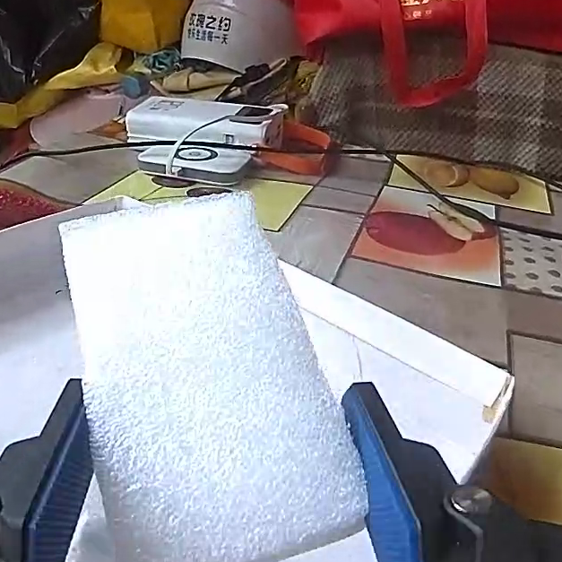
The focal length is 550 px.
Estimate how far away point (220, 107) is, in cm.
54.5
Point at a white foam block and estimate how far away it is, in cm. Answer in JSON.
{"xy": [225, 457], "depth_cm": 9.6}
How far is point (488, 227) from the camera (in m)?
0.40
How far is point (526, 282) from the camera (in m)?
0.32
